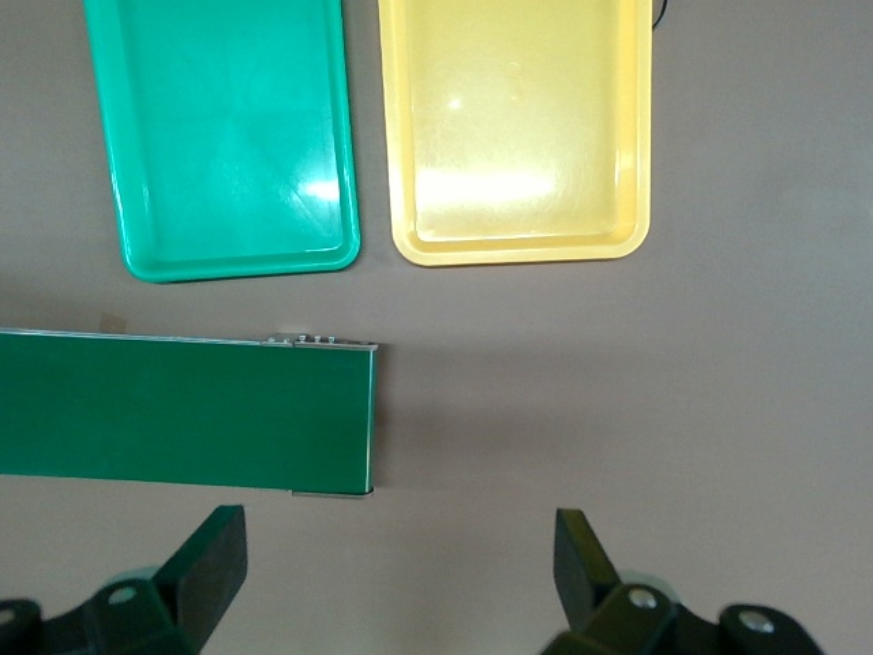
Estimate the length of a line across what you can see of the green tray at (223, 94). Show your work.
True size ≈ 25.0 cm
Opposite edges: (107, 143), (349, 123)
Apparent size = √((349 − 107)² + (143 − 123)²) = 243 px
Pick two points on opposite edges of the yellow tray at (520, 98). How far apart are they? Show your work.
True size ≈ 26.4 cm
Opposite edges: (388, 133), (649, 133)
Apparent size = 649 − 388 = 261 px
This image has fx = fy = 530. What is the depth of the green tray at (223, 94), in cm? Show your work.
Distance = focal length × true size / apparent size = 530 × 25.0 / 243 = 54.5 cm
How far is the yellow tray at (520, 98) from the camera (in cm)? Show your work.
Distance = focal length × true size / apparent size = 530 × 26.4 / 261 = 53.6 cm
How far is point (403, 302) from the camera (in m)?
0.578
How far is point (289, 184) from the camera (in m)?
0.561
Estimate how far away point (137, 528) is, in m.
0.619
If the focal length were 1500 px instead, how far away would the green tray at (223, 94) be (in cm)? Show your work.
Distance = focal length × true size / apparent size = 1500 × 25.0 / 243 = 154.3 cm
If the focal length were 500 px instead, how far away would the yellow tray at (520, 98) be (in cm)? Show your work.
Distance = focal length × true size / apparent size = 500 × 26.4 / 261 = 50.6 cm
